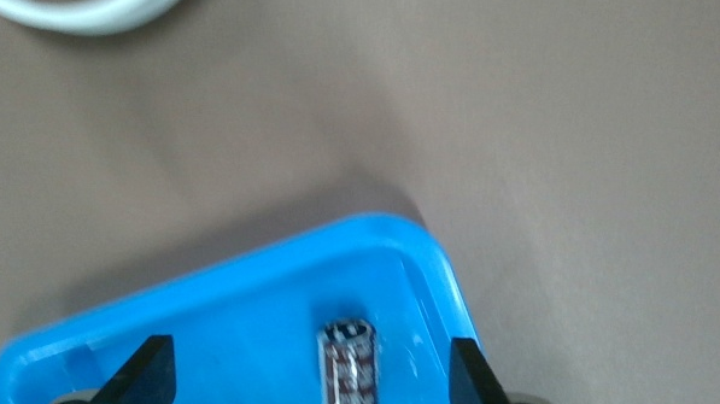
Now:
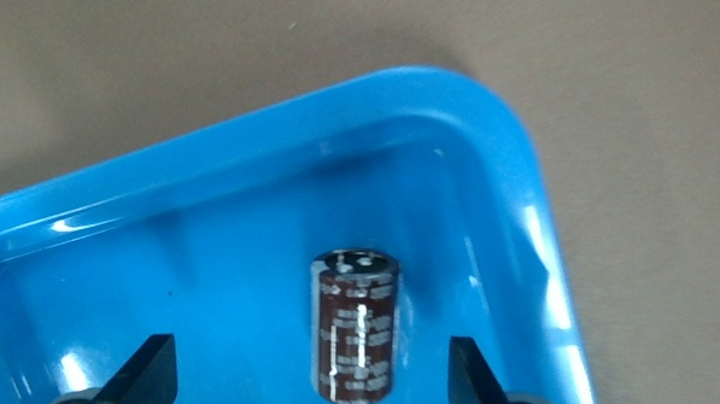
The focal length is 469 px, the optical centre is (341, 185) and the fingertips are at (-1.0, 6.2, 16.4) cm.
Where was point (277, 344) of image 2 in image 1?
[296, 389]
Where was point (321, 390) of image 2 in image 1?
out of view
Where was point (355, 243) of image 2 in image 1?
[345, 319]
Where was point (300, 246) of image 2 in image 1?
[307, 324]
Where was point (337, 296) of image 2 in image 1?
[335, 355]
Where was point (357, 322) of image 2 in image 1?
[350, 371]
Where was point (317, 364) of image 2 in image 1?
[327, 401]
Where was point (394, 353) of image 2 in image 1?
[377, 390]
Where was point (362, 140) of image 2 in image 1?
[342, 258]
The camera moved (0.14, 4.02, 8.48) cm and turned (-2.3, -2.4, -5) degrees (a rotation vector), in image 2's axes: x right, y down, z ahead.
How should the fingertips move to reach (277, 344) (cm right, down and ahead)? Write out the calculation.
Same point in image 1: (296, 389)
Lens distortion: small
Without the rotation = (296, 389) rotated by (2.3, 2.4, 5) degrees = (300, 363)
Disparity in x = 300 - 277 = 23 px
Pixels from centre = 300 - 341 = -41 px
Depth = (focal length * move right - pixels from centre * move ahead) / disparity = (469 * 0.14 - (-41) * 8.48) / 23 = (65.66 - (-347.68)) / 23 = 413.34 / 23 = 18.0 cm
Right of the camera = (x - centre x) * depth / focal length = (277 - 341) * 18.0 / 469 = -2.5 cm
Down from the camera = (y - centre y) * depth / focal length = (344 - 185) * 18.0 / 469 = 6.1 cm
Offset = (right, down, depth) - fingertips = (-2.5, 6.1, 18.0) - (-1.0, 6.2, 16.4) = (-1.5, -0.1, 1.6) cm
Would closing now pinch that exact spot? no
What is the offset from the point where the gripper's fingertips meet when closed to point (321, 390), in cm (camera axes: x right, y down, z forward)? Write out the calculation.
Same point in image 1: out of view, so can't triangulate
Estimated depth: about 16.0 cm
Right of the camera = (x - centre x) * depth / focal length = (321 - 341) * 16.0 / 469 = -0.7 cm
Down from the camera = (y - centre y) * depth / focal length = (390 - 185) * 16.0 / 469 = 7.0 cm
Offset = (right, down, depth) - fingertips = (-0.7, 7.0, 16.0) - (-1.0, 6.2, 16.4) = (0.3, 0.8, -0.4) cm
Would closing now pinch that exact spot? yes
